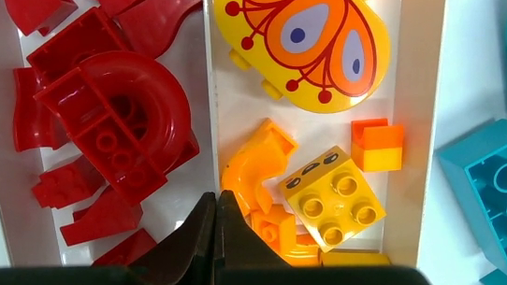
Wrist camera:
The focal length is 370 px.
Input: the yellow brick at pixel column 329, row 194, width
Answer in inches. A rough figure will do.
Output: 1 in
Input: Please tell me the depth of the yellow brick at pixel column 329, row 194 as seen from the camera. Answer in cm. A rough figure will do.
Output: 14 cm
